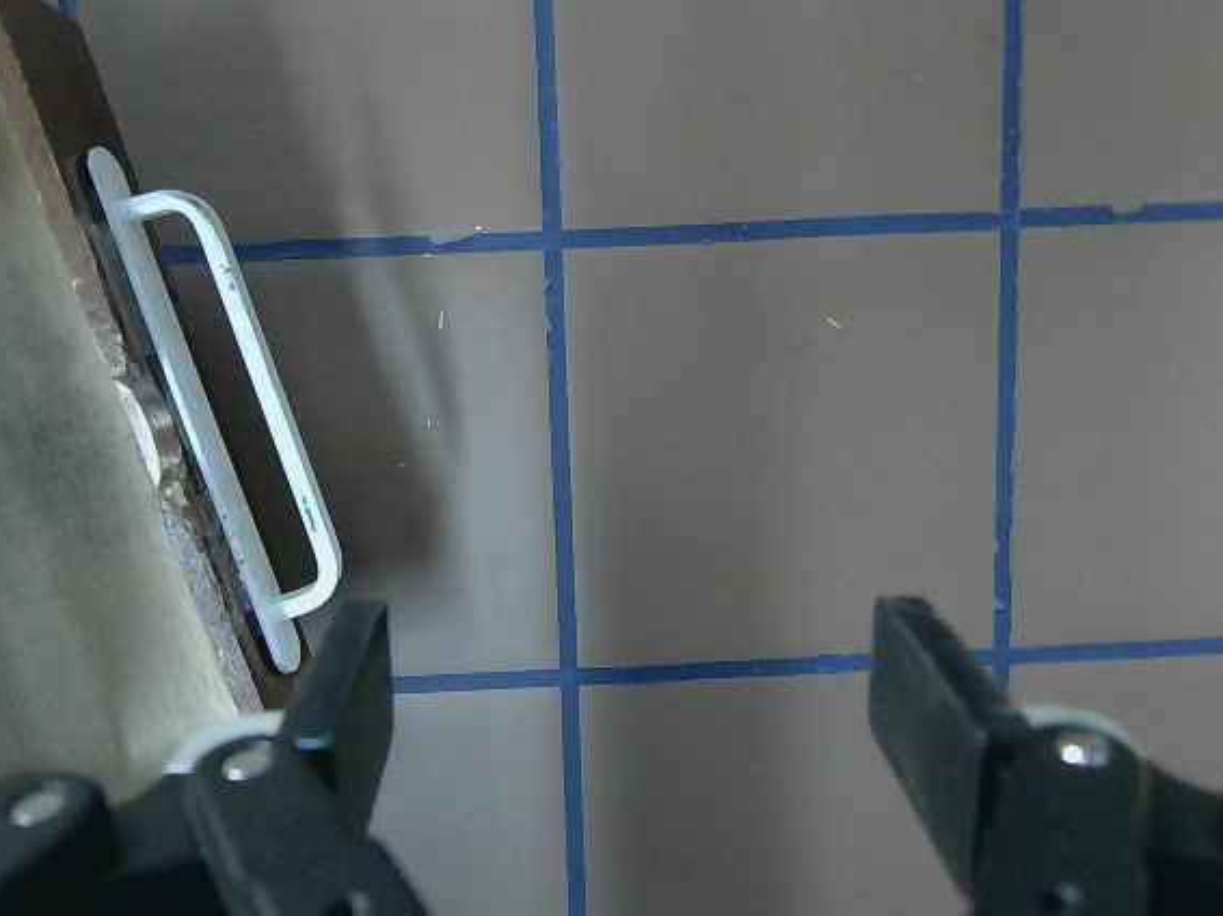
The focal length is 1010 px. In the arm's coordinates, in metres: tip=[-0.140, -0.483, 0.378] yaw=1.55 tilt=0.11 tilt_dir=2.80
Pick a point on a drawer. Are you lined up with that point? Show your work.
Drawer: pixel (50, 608)
Where the gripper would land: (574, 397)
Gap right in the image: about -0.218 m
Gap up in the image: about -0.070 m
Image right, in the arm's axes = (cos(yaw), sin(yaw)) = (cos(1.55), sin(1.55)) = (0.021, 1.000)
Image up, in the arm's axes = (-sin(yaw), cos(yaw)) = (-1.000, 0.021)
Move = gap right * image right + gap up * image up = -0.218 * (0.021, 1.000) + (-0.070) * (-1.000, 0.021) = (0.065, -0.219) m
Goal = tip + move = (-0.140, -0.483) + (0.065, -0.219) = (-0.075, -0.702) m
Length of the move = sqrt(0.065^2 + (-0.219)^2) = 0.228 m
Lined up (within 0.02 m)? 0.228 >= 0.02, so no
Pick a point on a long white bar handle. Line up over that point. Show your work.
Long white bar handle: pixel (126, 212)
Where the gripper would land: (574, 397)
Gap right in the image: about -0.162 m
Gap up in the image: about 0.086 m
Image right, in the arm's axes = (cos(yaw), sin(yaw)) = (cos(1.55), sin(1.55)) = (0.021, 1.000)
Image up, in the arm's axes = (-sin(yaw), cos(yaw)) = (-1.000, 0.021)
Move = gap right * image right + gap up * image up = -0.162 * (0.021, 1.000) + 0.086 * (-1.000, 0.021) = (-0.089, -0.160) m
Goal = tip + move = (-0.140, -0.483) + (-0.089, -0.160) = (-0.229, -0.643) m
Length of the move = sqrt((-0.089)^2 + (-0.160)^2) = 0.183 m
Lined up to begin with (within 0.02 m)? 0.183 >= 0.02, so no
